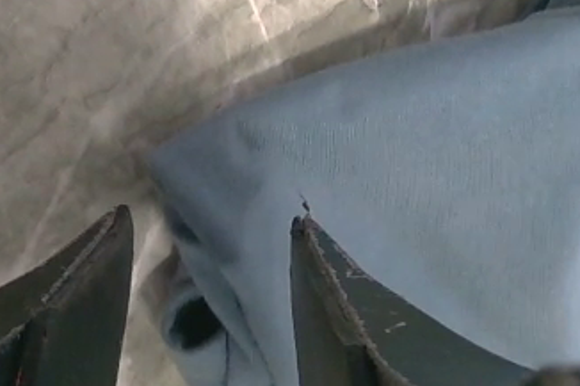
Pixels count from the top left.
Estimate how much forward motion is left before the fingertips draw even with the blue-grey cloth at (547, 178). 4 cm
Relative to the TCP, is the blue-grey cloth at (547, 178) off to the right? Yes
